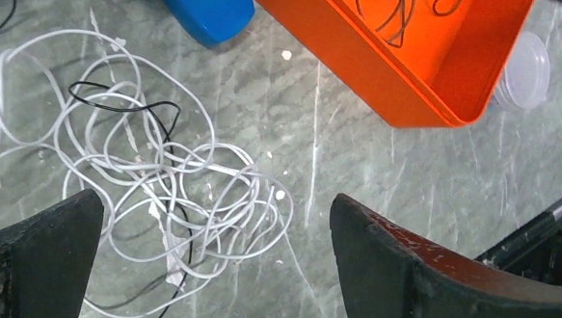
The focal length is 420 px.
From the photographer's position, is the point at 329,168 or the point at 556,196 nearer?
the point at 329,168

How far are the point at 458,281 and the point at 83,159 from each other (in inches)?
7.25

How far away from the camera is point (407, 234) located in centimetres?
10.6

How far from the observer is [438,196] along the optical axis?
0.373 metres

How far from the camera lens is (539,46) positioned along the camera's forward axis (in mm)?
340

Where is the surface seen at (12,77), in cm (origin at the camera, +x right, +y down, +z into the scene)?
(-13.7, -4.1, 19.5)

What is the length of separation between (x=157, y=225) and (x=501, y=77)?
266 millimetres

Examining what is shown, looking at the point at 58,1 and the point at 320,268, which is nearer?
the point at 58,1

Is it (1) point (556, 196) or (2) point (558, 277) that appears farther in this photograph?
(1) point (556, 196)

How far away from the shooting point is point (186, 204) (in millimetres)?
249

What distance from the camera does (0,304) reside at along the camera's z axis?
0.254 ft

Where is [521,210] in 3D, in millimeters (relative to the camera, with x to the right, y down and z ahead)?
(236, 51, 441)

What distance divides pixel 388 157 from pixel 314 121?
0.253 feet

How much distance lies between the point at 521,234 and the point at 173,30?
0.393 meters

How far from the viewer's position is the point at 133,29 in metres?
0.226

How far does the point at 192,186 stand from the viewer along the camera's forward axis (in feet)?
0.827

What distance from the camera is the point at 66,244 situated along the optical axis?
0.109m
